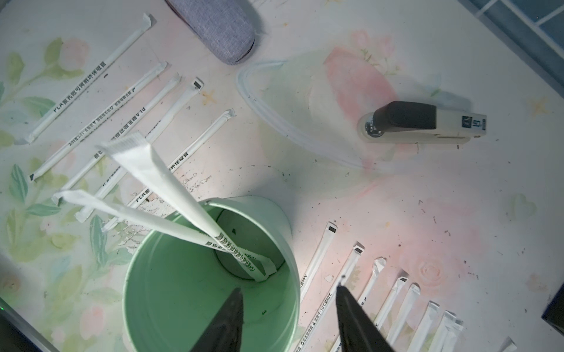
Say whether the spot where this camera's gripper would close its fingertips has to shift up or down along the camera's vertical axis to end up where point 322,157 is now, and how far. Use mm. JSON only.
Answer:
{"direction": "up", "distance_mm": 83}

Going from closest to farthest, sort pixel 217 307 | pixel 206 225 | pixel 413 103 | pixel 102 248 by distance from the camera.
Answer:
pixel 206 225 → pixel 217 307 → pixel 413 103 → pixel 102 248

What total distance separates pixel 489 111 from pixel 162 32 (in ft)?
1.560

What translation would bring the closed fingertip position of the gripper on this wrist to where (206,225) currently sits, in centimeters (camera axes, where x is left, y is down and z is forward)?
(4.5, -2.8, 1.8)

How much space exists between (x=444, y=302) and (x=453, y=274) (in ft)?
0.126

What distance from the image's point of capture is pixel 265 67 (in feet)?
0.914

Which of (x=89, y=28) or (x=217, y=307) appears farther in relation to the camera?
(x=89, y=28)

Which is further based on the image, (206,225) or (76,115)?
(76,115)

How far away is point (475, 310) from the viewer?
278mm

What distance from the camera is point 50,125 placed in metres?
0.270

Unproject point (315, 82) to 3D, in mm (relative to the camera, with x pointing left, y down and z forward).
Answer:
(-43, -133, 280)

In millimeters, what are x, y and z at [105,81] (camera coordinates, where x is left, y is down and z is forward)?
(248, -132, 274)

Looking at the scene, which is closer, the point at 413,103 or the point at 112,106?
the point at 413,103

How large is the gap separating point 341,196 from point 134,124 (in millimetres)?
300

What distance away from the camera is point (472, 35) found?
11.33 inches

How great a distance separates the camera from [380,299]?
0.275m

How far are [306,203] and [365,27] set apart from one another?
250 mm

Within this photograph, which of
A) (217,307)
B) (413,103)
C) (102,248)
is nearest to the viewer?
(217,307)

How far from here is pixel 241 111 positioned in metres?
0.276

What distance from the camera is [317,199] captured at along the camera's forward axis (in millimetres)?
276

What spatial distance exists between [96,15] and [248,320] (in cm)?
41.4

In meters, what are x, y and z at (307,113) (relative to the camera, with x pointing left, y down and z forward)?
(-0.033, -0.091, 0.279)

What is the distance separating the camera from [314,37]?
0.924 ft

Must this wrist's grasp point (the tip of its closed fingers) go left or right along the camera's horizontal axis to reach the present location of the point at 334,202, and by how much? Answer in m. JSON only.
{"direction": "right", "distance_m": 0.069}

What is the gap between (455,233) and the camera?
0.919 ft

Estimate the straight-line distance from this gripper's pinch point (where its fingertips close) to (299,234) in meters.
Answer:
0.181

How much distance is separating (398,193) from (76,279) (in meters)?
0.454
